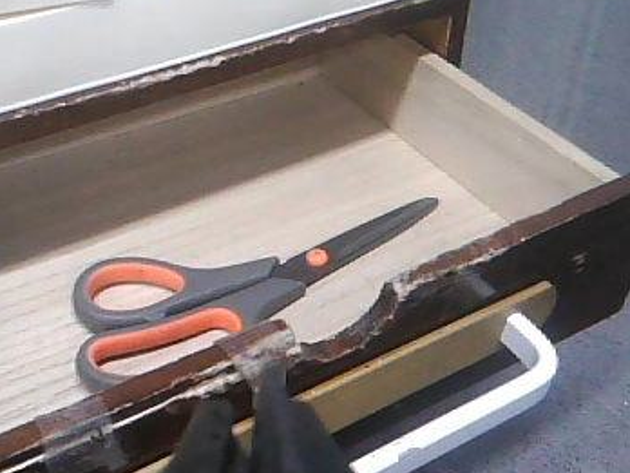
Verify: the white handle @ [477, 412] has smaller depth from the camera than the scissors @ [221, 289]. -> Yes.
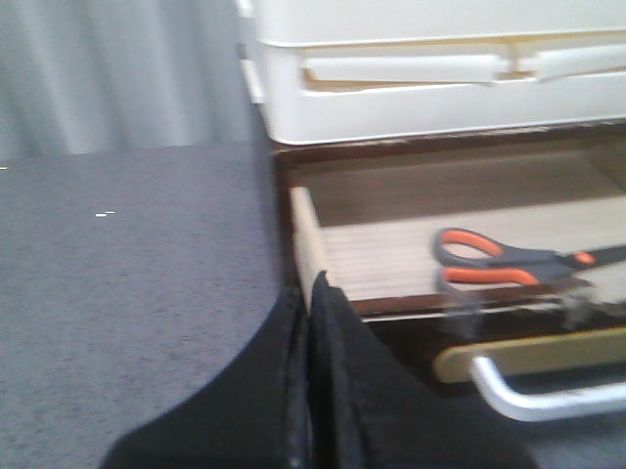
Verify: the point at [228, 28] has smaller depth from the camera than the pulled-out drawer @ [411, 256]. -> No.
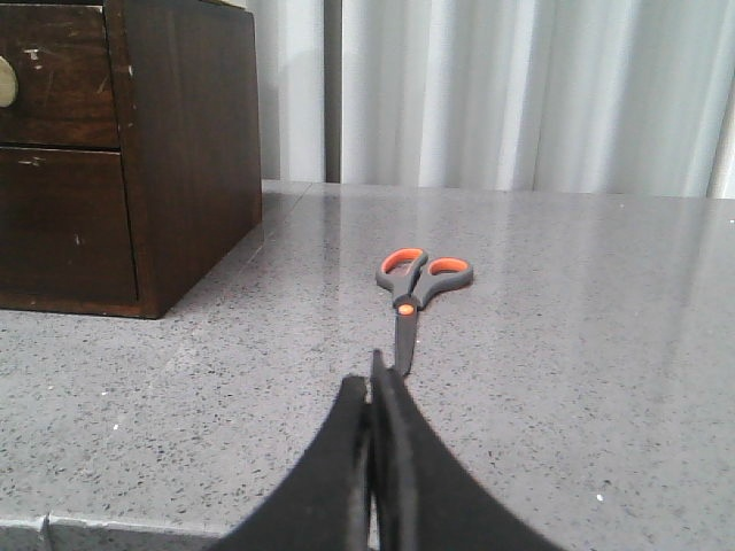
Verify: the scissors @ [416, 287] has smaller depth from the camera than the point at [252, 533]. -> No.
